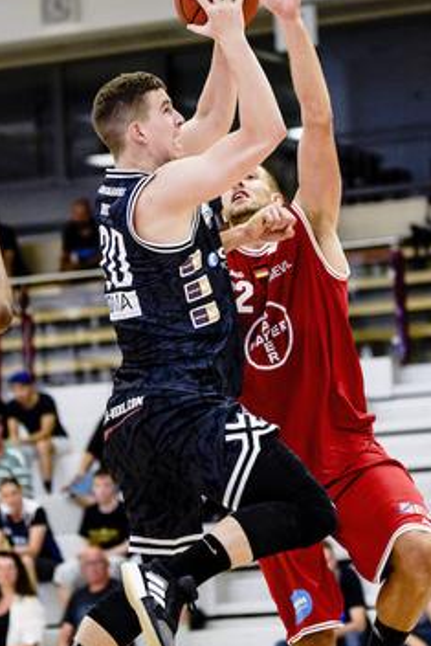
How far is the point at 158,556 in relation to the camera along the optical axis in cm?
588

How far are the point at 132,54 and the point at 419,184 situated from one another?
376cm

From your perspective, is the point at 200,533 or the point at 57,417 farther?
the point at 57,417

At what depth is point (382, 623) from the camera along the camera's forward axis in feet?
20.7

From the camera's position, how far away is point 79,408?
18.7m

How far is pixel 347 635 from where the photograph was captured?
13.8m

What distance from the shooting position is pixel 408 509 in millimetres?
6299

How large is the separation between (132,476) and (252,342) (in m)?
0.93

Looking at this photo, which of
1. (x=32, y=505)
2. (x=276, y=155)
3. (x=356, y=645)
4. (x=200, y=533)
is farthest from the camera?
(x=276, y=155)

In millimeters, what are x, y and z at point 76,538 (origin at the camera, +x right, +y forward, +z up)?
(-1229, 17028, -1899)

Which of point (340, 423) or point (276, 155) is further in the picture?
point (276, 155)

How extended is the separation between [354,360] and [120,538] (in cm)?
928

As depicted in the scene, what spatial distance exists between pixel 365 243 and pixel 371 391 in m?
1.42

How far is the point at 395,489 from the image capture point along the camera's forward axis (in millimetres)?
6360

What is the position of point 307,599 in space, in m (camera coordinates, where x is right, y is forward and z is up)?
(0.31, 6.44, -0.92)

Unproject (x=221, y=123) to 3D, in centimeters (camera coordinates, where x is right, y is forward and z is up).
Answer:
(2, 660, 68)

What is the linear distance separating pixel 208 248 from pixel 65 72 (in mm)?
17579

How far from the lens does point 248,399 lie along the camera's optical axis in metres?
6.62

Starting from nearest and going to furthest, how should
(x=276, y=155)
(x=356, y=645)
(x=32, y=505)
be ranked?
(x=356, y=645), (x=32, y=505), (x=276, y=155)

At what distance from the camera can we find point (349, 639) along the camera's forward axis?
1379cm

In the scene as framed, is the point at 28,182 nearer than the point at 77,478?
No

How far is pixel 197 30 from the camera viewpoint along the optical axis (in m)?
6.11

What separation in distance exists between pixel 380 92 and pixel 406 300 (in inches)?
203
